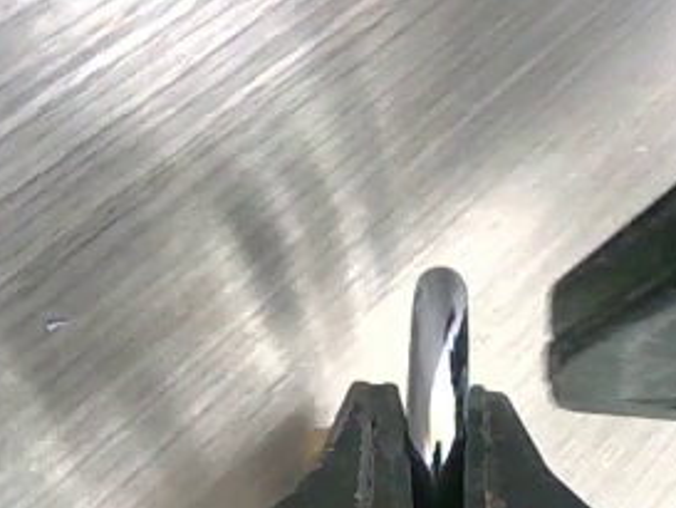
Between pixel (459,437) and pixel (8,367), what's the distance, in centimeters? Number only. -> 6.4
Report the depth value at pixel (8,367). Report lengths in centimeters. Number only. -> 13.7
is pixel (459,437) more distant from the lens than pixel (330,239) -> no
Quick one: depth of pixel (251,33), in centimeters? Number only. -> 13.9
